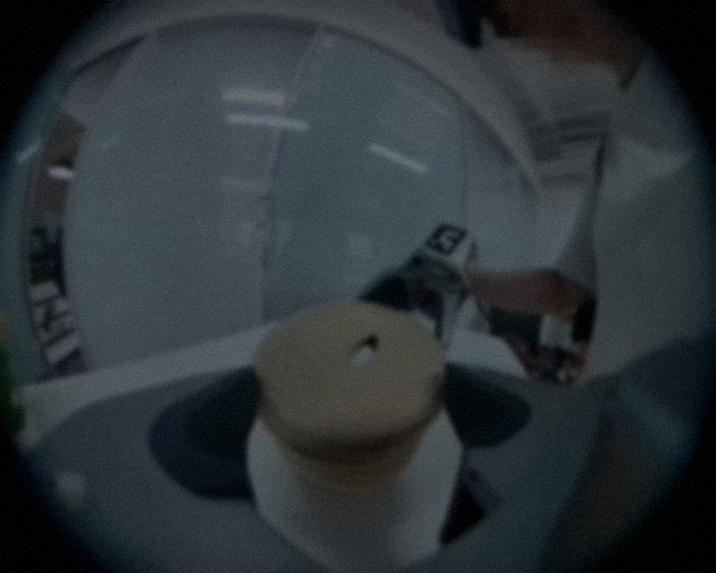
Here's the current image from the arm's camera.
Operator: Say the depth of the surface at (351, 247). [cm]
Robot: 69 cm
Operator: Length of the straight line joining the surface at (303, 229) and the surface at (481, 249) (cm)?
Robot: 123 cm
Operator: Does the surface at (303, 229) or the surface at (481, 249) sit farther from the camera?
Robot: The surface at (481, 249)
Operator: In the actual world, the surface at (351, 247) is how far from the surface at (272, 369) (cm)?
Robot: 63 cm
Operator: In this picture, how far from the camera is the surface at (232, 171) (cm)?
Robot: 45 cm
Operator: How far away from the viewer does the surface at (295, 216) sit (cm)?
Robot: 58 cm
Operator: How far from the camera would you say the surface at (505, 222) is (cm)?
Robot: 122 cm
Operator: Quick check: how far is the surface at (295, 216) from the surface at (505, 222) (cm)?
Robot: 174 cm
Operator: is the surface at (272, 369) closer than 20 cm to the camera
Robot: Yes
